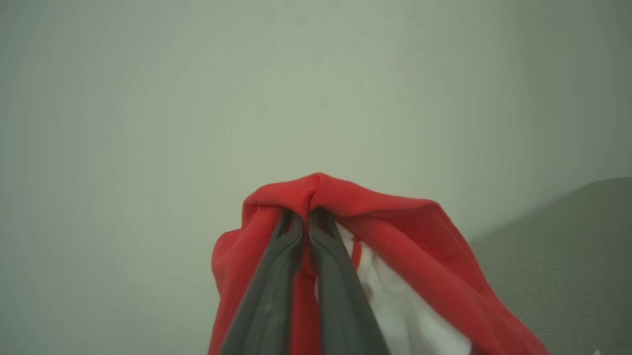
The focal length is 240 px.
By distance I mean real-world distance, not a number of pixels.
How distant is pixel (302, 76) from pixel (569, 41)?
about 740 millimetres
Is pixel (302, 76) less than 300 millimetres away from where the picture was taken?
no
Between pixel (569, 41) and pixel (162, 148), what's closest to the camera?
pixel (162, 148)
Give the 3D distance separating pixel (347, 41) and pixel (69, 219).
about 580 millimetres
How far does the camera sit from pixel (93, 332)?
about 414 millimetres
